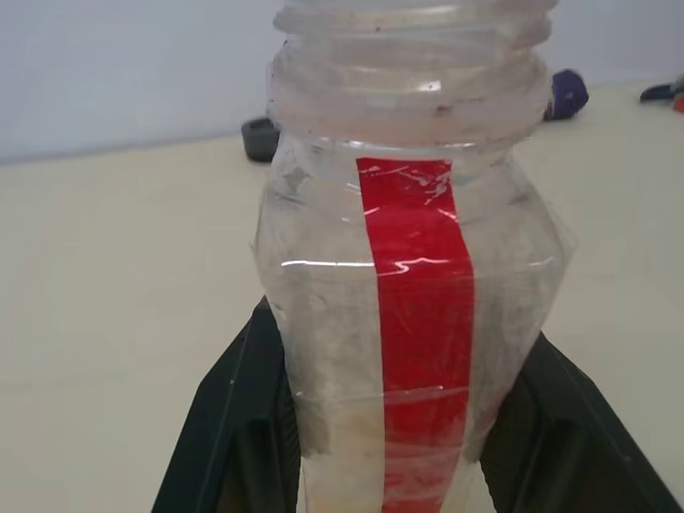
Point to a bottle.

<412, 300>

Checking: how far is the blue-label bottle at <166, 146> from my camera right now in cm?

The camera can't see the blue-label bottle from here.

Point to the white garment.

No white garment in view, so I can't say.

